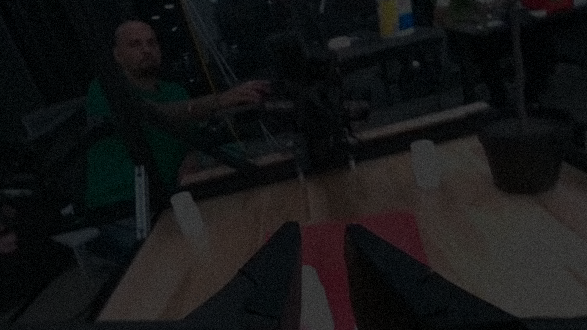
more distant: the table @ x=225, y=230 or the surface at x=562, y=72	surface at x=562, y=72
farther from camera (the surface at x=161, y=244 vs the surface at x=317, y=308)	surface at x=161, y=244
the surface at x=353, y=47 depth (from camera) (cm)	146.1
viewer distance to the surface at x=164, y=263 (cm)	64.9
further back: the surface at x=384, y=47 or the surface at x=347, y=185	surface at x=384, y=47
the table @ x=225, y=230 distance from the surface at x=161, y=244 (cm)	12.9
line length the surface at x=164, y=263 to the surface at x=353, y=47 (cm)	110.6
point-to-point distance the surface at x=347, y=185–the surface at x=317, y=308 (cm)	38.1
